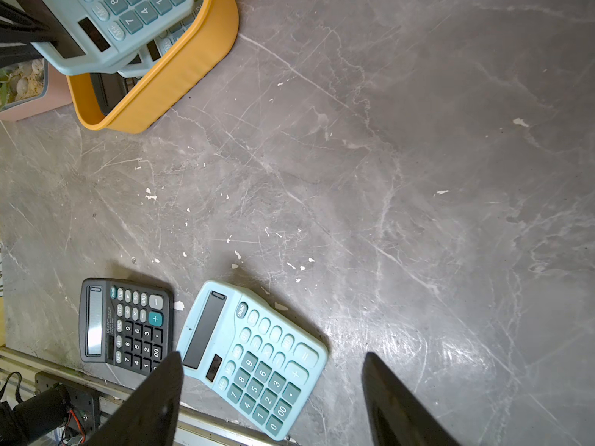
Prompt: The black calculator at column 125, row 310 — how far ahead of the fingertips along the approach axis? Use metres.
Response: 0.212 m

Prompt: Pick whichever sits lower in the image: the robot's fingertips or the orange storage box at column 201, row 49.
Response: The robot's fingertips

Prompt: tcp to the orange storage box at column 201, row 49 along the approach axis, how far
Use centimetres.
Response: 26.0 cm

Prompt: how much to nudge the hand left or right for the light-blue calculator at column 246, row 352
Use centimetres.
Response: 2.0 cm to the left

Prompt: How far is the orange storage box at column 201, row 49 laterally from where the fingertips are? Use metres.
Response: 0.070 m to the left

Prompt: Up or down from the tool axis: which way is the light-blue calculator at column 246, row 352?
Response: Down

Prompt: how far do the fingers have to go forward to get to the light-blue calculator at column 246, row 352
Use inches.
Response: 5.0 in

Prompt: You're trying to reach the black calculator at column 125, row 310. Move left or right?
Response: Left

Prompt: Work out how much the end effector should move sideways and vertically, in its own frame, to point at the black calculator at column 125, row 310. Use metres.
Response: 0.203 m to the left and 0.188 m down

